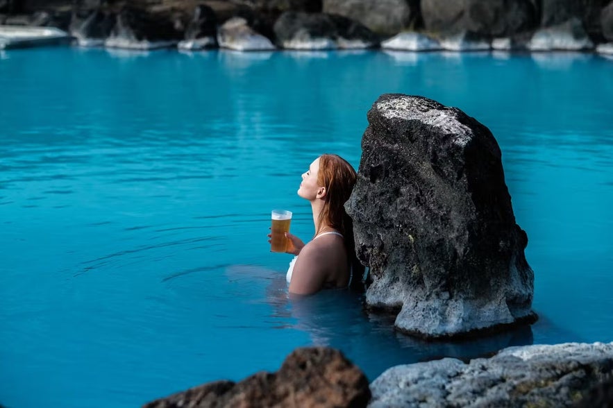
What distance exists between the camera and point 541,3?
25.1 m

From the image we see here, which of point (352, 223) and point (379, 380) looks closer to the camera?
point (379, 380)

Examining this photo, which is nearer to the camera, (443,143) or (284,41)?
(443,143)

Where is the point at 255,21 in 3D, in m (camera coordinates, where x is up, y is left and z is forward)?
(5.27, 1.46, 25.09)

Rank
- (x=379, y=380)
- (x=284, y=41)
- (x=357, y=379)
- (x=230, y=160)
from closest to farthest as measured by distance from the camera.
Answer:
(x=357, y=379) → (x=379, y=380) → (x=230, y=160) → (x=284, y=41)

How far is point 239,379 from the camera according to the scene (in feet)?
13.8

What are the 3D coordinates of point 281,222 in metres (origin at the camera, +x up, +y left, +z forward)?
(-0.10, 0.14, 4.80)

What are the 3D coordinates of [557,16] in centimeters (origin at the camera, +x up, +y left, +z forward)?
(531, -708, 2459)

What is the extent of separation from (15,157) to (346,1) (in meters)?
18.8

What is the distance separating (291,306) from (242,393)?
2.15 metres

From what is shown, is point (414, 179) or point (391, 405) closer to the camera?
point (391, 405)

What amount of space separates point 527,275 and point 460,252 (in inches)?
22.8

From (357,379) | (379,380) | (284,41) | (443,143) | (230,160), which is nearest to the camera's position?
(357,379)

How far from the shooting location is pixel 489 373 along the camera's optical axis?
3.37 metres

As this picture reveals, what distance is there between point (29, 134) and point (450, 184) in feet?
27.4

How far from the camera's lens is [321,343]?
4.53m

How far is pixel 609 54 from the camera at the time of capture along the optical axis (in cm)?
2291

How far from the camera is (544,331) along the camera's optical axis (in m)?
4.70

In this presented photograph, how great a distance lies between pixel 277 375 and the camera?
112 inches

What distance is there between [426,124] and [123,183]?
4.80m

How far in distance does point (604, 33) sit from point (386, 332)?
844 inches

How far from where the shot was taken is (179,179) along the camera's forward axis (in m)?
8.73

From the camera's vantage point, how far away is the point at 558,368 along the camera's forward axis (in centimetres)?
336
